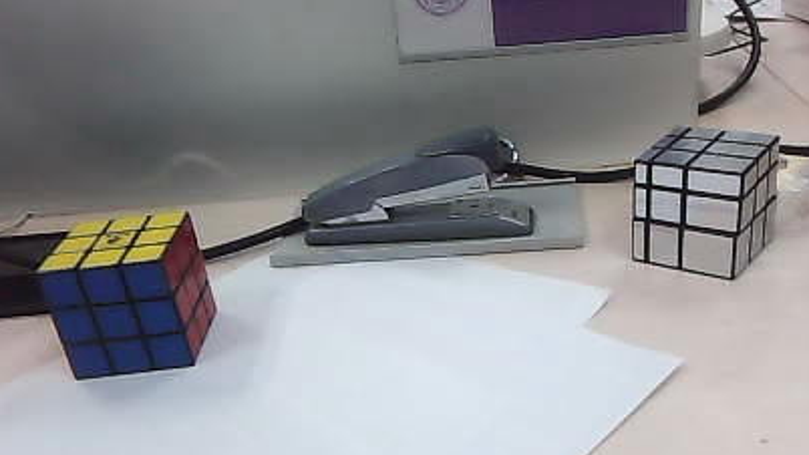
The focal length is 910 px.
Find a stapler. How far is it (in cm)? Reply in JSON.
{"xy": [425, 194], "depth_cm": 52.3}
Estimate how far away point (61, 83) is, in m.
0.590
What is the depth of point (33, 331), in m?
0.486
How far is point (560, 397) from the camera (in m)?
0.388
